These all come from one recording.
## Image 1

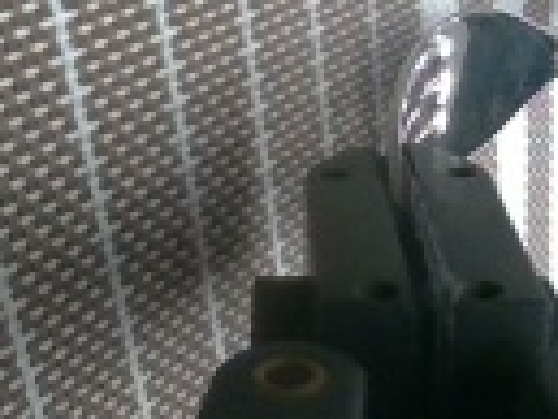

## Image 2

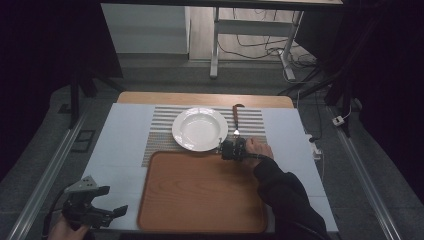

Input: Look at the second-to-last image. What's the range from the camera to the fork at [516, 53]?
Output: I'd estimate 142 millimeters.
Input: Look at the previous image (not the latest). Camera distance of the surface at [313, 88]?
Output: 115 millimeters from the camera.
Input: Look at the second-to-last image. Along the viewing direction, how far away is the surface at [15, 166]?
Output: Roughly 83 millimeters.
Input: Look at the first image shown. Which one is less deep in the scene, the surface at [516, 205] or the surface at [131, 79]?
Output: The nearer one is the surface at [131, 79].
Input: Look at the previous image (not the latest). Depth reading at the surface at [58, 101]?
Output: Around 85 millimeters.
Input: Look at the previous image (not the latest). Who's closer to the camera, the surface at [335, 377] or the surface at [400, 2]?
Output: The surface at [335, 377] is the nearer one.
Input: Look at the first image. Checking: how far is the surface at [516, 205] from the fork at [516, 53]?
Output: It's about 37 millimeters.
